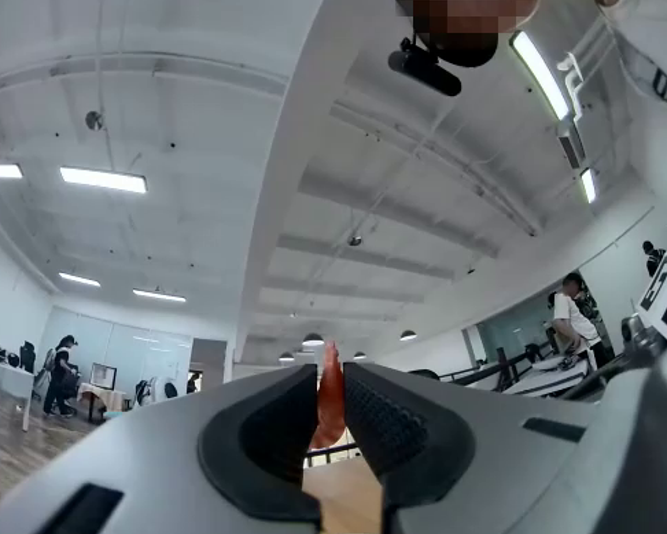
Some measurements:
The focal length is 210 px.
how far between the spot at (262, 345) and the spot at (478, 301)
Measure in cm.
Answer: 753 cm.
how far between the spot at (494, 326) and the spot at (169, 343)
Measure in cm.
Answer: 955 cm.
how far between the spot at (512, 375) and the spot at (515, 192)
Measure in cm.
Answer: 478 cm.
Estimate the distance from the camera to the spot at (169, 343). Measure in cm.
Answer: 437 cm.
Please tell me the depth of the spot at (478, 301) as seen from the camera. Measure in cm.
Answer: 539 cm.
